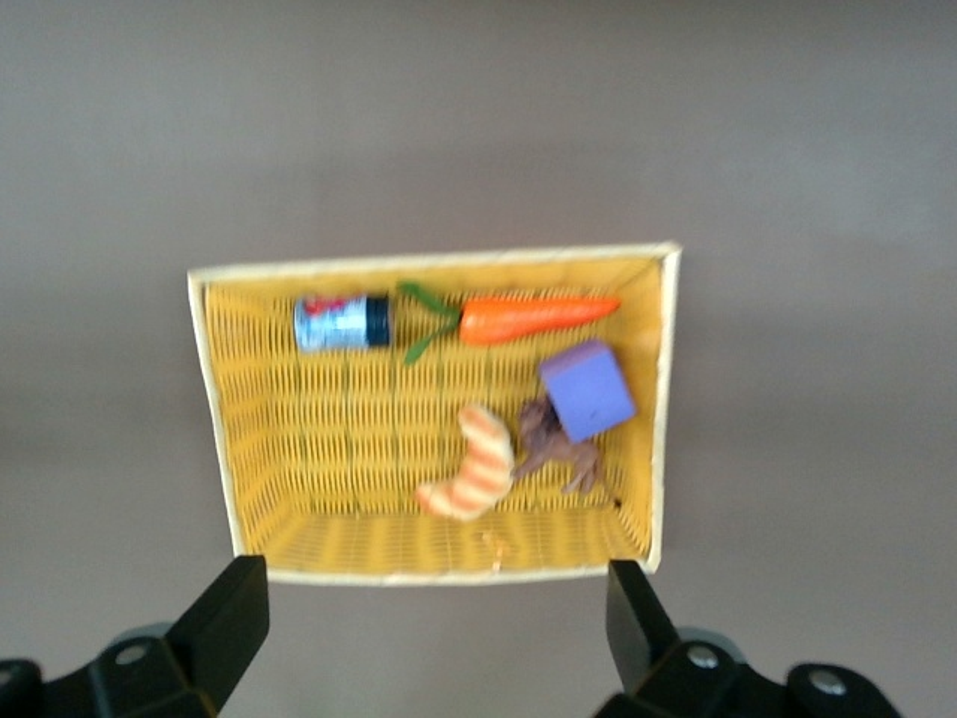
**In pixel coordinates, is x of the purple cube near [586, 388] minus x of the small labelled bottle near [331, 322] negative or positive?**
positive

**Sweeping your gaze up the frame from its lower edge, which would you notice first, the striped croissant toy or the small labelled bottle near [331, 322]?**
the striped croissant toy

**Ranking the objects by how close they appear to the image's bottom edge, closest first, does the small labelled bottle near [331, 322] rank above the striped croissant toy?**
no

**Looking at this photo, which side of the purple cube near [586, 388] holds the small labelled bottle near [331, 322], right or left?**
left

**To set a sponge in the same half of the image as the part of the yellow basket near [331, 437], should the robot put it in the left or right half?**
left

